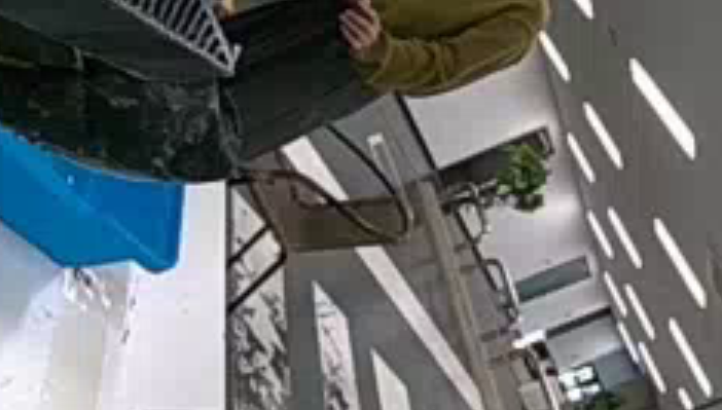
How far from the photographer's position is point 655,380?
7250 millimetres

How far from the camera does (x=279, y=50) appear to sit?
1621mm

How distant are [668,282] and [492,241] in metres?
2.06

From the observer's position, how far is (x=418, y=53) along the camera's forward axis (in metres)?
1.59

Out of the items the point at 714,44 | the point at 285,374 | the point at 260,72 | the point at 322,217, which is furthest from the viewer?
the point at 714,44

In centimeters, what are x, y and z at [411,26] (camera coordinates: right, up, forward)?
(13.7, 46.5, 177.0)

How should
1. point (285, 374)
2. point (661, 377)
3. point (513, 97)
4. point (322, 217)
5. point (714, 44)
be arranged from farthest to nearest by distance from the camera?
point (513, 97) → point (661, 377) → point (714, 44) → point (285, 374) → point (322, 217)

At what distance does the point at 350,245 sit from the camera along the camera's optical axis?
214.5 centimetres

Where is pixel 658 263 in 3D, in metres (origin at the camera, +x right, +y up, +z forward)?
(3.290, -0.642, 6.998)

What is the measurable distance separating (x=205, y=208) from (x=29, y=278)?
0.32 m

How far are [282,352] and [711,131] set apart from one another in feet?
12.32

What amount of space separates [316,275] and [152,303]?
3.05 meters

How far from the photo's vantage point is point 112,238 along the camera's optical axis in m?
0.50

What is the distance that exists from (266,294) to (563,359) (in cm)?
558.3

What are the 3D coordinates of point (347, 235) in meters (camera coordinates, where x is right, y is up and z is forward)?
(-0.037, -0.098, 2.133)

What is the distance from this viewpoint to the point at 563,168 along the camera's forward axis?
7655 millimetres

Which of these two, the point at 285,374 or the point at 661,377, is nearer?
the point at 285,374

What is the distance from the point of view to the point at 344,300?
3933mm

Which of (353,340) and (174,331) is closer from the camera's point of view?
(174,331)

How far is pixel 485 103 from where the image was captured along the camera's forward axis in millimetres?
8095

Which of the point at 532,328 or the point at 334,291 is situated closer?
the point at 334,291

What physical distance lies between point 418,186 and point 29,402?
7808mm

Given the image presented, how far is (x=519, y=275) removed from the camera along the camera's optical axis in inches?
304.78
